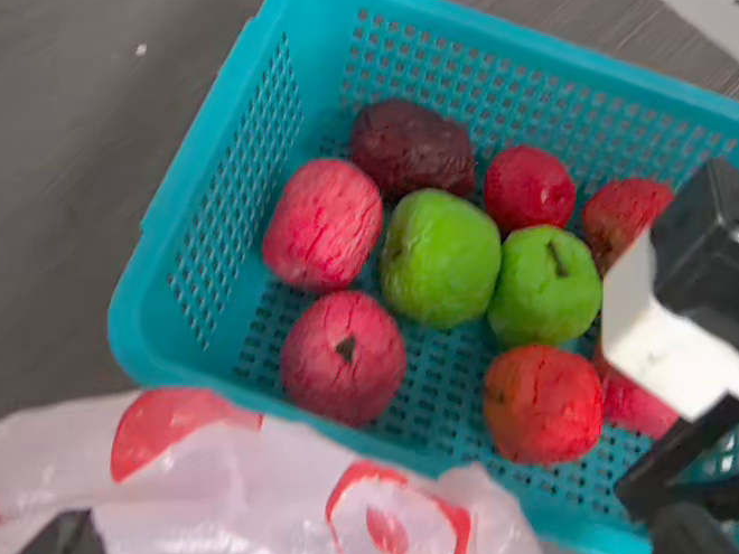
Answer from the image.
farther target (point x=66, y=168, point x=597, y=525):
Point x=66, y=168.
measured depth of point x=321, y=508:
10.5 inches.
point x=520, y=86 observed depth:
18.2 inches.
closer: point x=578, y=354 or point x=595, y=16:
Point x=578, y=354.
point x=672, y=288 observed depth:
6.4 inches.
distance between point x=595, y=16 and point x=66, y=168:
17.1 inches.
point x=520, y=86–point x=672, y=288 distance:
12.7 inches.
